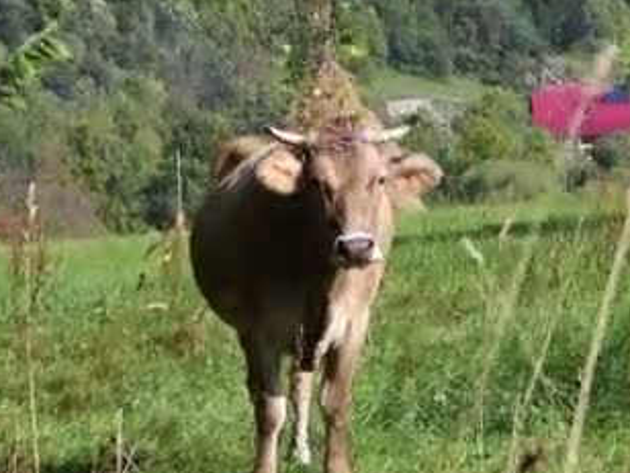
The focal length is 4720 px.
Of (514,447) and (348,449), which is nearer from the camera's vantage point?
(514,447)

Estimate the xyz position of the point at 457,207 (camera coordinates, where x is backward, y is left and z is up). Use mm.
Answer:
(-51378, -1547, 312)

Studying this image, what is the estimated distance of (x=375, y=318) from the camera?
28443 millimetres

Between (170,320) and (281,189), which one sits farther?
(170,320)

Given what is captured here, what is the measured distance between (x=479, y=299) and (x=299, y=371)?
25.6 feet

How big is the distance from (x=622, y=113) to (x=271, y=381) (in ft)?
23.3

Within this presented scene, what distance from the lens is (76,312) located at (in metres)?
33.1

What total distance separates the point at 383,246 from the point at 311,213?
20.3 inches

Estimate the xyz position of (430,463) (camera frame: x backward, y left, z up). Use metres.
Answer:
(-19.57, -0.48, -0.94)

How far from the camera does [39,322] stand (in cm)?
3206

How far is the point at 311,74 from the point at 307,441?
13.6 ft

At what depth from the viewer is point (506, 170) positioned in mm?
58908

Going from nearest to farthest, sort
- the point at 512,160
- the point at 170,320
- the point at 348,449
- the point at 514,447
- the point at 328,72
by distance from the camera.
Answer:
the point at 514,447, the point at 348,449, the point at 328,72, the point at 170,320, the point at 512,160

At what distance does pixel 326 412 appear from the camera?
20.1 m

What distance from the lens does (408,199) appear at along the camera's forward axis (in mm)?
21688

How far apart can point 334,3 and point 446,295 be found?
516cm

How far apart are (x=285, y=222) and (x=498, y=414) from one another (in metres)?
1.34

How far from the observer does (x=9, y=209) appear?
38118 mm

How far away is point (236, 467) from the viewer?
67.5 ft

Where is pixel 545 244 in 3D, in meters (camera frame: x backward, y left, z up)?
(-30.41, -1.48, -0.05)

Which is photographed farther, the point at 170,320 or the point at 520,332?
the point at 170,320

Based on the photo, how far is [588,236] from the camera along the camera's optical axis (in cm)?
2835

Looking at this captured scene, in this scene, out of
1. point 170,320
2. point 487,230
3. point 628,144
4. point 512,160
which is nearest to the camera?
point 628,144
